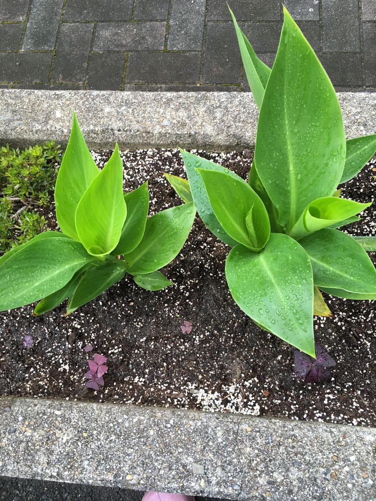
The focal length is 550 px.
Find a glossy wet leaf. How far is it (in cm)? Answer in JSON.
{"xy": [298, 128], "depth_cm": 83.7}
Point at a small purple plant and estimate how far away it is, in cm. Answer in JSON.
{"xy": [313, 365], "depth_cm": 106.8}
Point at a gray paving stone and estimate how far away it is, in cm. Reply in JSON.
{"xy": [163, 67], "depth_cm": 163.5}
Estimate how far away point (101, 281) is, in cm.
103.5
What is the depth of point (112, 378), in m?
1.11
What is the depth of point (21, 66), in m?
1.69
